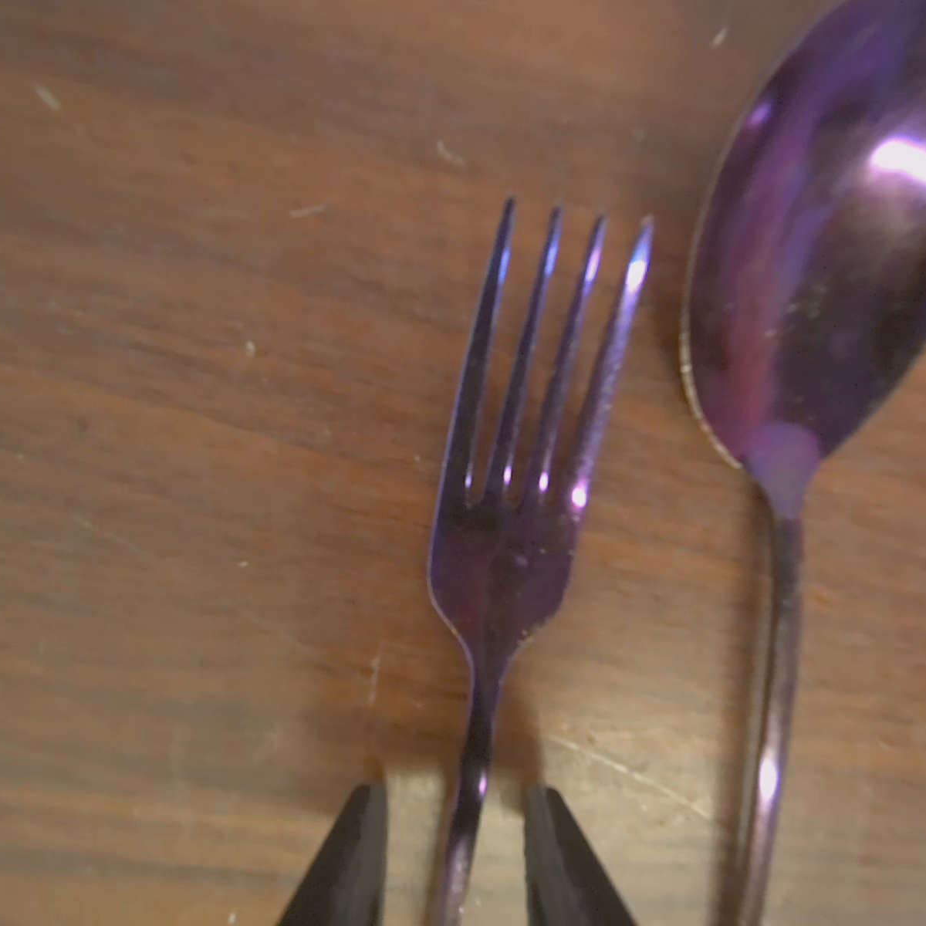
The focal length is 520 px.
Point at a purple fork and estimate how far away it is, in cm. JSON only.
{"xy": [504, 538], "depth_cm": 8.9}
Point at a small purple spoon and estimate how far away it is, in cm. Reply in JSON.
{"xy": [879, 140], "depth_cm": 7.4}
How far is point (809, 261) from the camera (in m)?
0.079
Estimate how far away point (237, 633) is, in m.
0.089
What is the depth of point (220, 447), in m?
0.085
